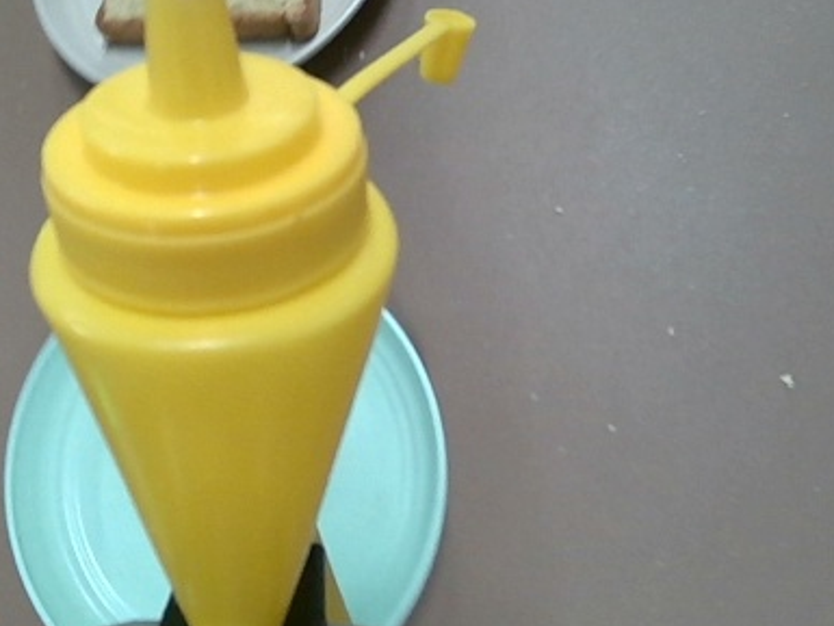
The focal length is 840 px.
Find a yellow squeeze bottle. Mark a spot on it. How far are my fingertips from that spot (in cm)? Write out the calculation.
Where the fingertips would meet: at (259, 594), depth ≈ 16.4 cm
Yellow squeeze bottle: at (215, 254), depth ≈ 7.8 cm
Ahead = object depth − fingertip depth = 7.8 − 16.4 = -8.6 cm
Right of the fingertips ≈ 0.2 cm
Down from the fingertips ≈ -6.3 cm
Distance = √(ahead² + right² + down²) = √((-8.6)² + 0.2² + (-6.3)²) = 10.7 cm
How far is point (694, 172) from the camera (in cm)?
35.0
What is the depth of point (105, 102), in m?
0.085
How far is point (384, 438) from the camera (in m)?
0.352
